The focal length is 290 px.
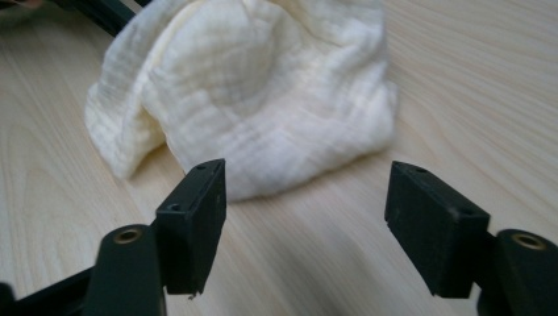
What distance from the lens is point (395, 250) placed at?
0.416ft

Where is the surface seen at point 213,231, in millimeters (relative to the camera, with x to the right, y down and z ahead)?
(-19, 21, 83)

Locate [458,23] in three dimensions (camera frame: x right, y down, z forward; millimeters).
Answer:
(132, -99, 208)

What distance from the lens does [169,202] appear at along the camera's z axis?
7.0cm

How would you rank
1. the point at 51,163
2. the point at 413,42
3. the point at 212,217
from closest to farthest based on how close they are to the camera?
the point at 212,217
the point at 51,163
the point at 413,42

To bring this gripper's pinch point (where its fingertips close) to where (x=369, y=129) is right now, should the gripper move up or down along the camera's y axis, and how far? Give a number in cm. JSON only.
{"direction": "up", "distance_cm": 2.1}

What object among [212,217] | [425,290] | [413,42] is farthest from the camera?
[413,42]

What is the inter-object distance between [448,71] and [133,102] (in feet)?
0.62

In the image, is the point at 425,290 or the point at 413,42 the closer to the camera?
the point at 425,290

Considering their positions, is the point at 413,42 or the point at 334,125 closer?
the point at 334,125

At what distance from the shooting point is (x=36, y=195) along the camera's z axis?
0.504 ft

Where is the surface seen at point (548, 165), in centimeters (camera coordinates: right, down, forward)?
(13.7, 0.4, 14.5)

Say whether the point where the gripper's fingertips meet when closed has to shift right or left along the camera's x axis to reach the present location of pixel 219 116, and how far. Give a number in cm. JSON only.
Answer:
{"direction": "left", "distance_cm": 3.9}

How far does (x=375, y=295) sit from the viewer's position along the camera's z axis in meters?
0.12

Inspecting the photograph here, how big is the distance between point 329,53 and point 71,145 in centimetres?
16.0

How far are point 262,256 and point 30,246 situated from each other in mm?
114

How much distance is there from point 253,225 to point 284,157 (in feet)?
0.12

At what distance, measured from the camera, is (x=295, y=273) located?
0.12 meters

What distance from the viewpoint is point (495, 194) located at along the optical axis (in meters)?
0.14

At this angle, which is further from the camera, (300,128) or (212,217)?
(300,128)

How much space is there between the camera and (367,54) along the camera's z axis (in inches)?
5.81

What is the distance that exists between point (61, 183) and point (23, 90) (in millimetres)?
96

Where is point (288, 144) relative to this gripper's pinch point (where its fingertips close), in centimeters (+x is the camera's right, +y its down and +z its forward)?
(-0.3, -1.4, 3.7)

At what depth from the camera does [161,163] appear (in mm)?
159

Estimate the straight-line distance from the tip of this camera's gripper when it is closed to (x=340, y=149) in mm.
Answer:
47

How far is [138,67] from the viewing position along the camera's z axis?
154mm
